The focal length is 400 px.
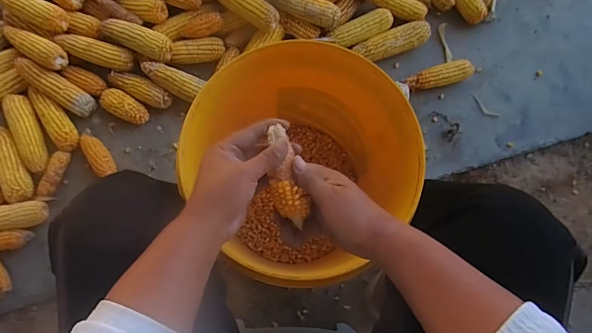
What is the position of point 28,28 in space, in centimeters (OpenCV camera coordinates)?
(-56.7, -29.3, 84.1)

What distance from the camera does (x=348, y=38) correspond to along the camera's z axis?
2.849 ft

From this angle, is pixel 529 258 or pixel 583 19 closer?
pixel 529 258

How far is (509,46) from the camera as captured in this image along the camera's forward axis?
91.7cm

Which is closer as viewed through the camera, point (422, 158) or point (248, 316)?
point (422, 158)

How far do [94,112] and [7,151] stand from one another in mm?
176

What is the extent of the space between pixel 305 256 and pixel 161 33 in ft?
1.772

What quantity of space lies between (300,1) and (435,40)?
1.071ft

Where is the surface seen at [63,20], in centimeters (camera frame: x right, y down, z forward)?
(-47.1, -29.7, 80.6)

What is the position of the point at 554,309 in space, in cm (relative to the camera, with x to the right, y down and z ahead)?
(23.9, 13.2, 36.7)

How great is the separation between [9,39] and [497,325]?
3.187 feet

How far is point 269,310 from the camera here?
795 millimetres

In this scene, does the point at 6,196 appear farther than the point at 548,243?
Yes

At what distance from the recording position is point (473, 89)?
885mm

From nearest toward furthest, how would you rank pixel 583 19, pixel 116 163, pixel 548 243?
pixel 548 243
pixel 116 163
pixel 583 19

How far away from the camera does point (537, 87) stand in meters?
0.889

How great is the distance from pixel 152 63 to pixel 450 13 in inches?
26.83

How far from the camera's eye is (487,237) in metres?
0.410

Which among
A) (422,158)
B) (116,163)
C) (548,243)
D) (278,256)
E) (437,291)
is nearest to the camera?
(437,291)

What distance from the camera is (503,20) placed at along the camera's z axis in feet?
2.992

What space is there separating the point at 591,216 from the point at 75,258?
941 mm

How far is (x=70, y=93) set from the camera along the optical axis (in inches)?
31.50

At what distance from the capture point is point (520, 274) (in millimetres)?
389
